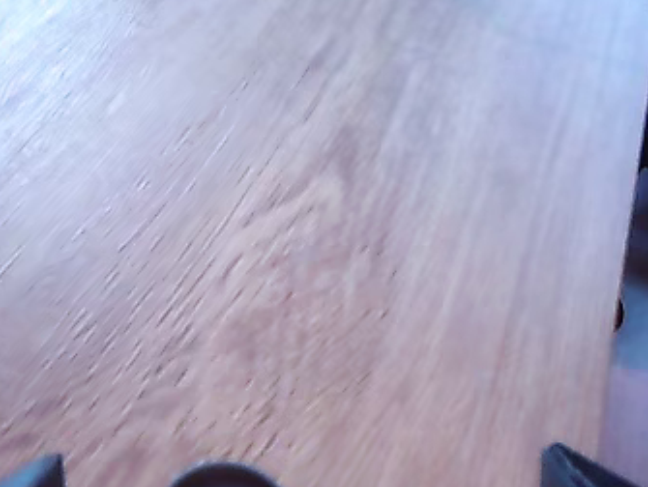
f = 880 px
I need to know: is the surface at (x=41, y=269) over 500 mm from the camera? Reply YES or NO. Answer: NO.
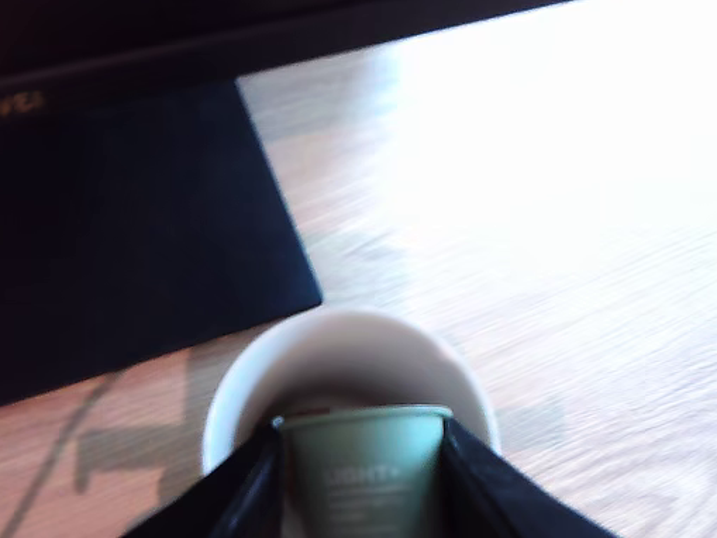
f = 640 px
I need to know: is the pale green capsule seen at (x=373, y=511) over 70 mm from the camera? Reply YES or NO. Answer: YES.
